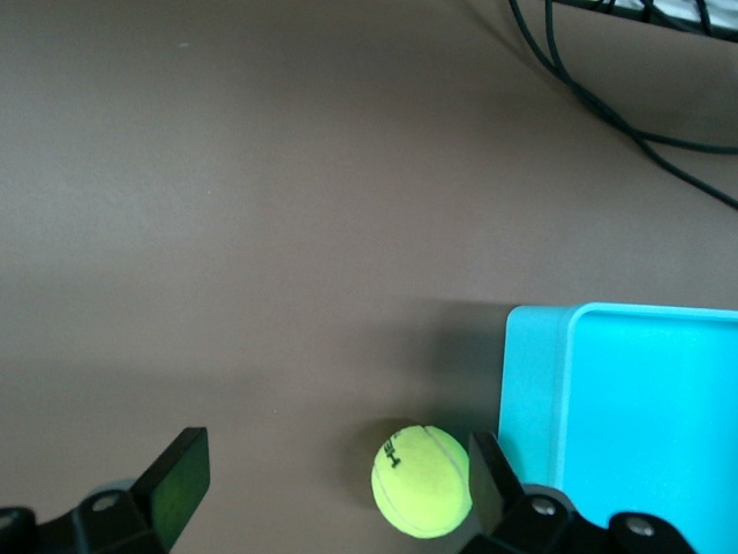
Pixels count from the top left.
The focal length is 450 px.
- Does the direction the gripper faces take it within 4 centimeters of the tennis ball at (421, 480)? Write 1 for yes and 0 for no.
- 0
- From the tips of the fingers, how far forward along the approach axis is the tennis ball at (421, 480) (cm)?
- 7.5 centimeters
